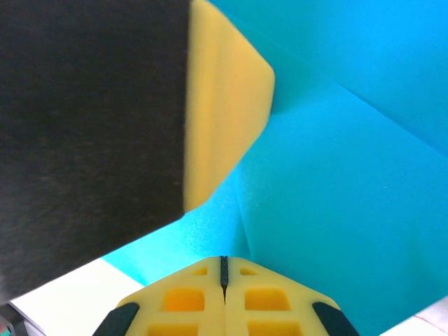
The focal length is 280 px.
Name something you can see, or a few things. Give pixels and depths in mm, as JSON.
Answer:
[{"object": "paper", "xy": [336, 176], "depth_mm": 75}]

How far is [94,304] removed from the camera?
0.18 meters

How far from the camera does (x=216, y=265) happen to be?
0.08m

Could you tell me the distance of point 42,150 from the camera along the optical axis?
0.120 ft

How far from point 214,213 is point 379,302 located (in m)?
0.06

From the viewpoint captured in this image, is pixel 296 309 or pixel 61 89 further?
pixel 296 309

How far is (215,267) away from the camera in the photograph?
0.08m

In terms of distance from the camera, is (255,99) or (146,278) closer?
(255,99)

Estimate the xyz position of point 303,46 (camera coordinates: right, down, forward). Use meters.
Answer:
(0.021, -0.031, 0.069)

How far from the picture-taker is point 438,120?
0.06 m

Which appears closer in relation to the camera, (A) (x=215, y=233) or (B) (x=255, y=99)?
(B) (x=255, y=99)

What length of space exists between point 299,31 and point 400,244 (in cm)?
6.2

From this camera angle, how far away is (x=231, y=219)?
9.7 cm

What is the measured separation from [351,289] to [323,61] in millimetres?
67

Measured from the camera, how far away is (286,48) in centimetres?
7.1

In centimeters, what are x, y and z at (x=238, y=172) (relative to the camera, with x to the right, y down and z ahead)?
(0.6, 0.1, 8.9)

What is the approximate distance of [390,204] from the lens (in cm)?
7.1

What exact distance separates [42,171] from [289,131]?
0.196 ft
